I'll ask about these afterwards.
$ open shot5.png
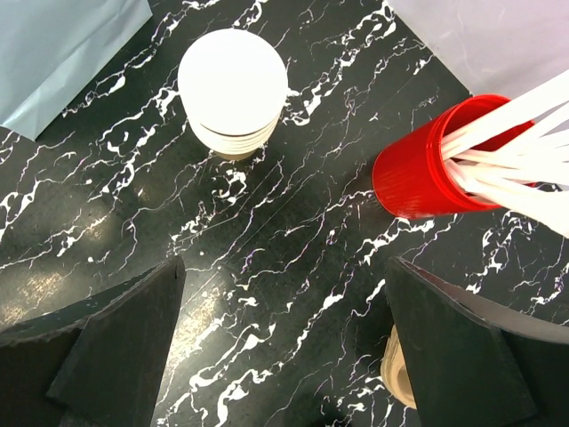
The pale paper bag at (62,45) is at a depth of 336 millimetres.
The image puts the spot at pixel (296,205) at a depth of 438 millimetres.
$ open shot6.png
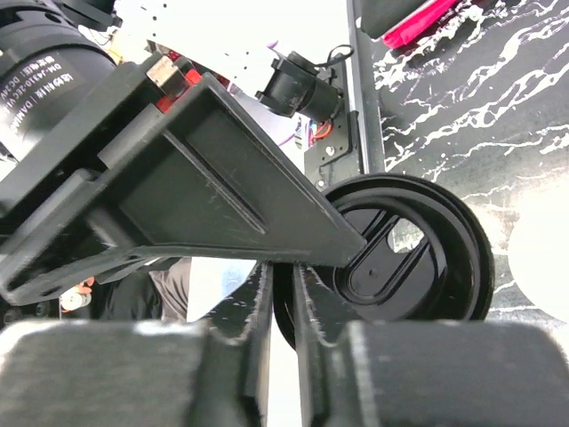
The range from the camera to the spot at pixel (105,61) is 141 millimetres.
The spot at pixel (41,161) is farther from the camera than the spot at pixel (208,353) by 69 millimetres.
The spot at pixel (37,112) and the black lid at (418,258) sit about 164 millimetres from each other.
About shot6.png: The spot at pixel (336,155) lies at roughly 552 millimetres from the camera.
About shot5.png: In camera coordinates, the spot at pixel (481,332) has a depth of 76 millimetres.
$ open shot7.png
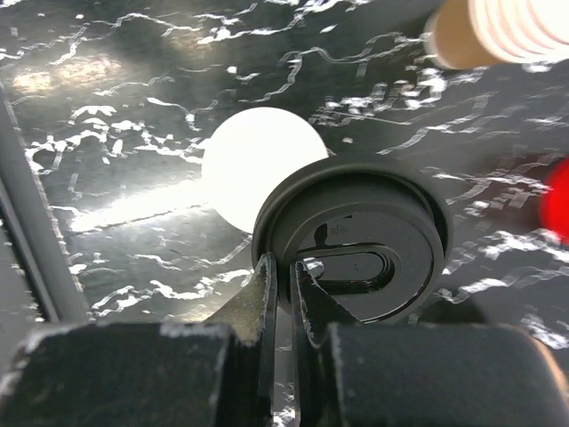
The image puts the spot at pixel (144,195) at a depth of 327 millimetres.
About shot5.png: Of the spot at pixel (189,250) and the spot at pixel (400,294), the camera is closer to the spot at pixel (400,294).
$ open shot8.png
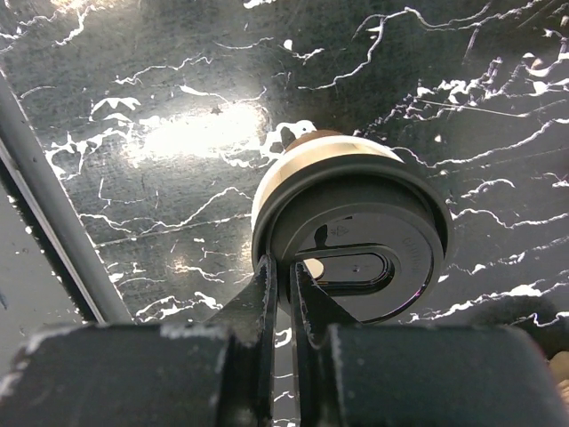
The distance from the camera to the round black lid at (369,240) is 143 millimetres.
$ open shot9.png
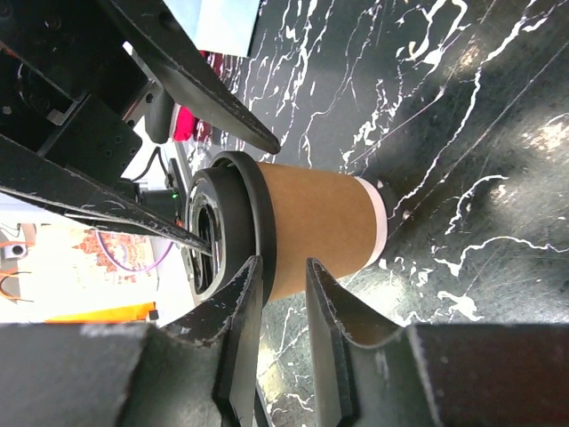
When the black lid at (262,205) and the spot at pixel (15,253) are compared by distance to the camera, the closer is the black lid at (262,205).
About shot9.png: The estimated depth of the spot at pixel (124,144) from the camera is 200 millimetres.
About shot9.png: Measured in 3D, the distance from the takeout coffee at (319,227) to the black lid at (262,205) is 36 millimetres.
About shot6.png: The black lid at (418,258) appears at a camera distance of 160 millimetres.
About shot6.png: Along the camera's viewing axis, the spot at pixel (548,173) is 321 millimetres out.
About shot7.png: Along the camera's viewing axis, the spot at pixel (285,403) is 389 millimetres out.
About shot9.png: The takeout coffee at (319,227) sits 176 millimetres from the camera.
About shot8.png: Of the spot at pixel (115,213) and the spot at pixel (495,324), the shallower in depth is the spot at pixel (115,213).
